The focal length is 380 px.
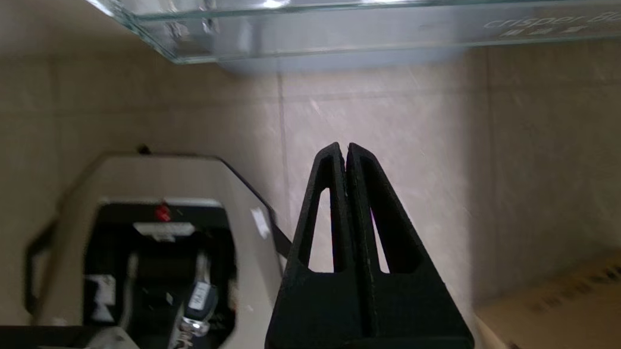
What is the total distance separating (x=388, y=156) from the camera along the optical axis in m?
1.12

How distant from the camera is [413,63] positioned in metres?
1.09

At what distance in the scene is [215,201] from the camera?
91.2 cm

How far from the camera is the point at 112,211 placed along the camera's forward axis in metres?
0.91

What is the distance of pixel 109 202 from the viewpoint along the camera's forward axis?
3.006 ft

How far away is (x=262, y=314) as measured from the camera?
922mm

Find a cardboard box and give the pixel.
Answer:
(584, 310)

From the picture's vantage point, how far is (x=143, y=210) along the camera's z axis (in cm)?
89.5
